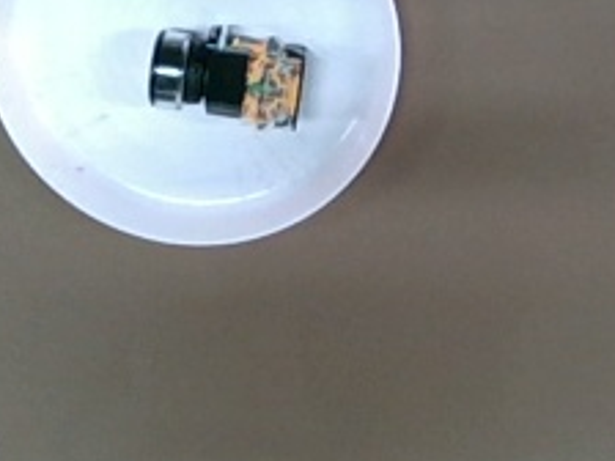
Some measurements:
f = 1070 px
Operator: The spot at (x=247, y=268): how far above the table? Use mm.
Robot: roughly 0 mm
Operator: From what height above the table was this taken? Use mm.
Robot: roughly 476 mm
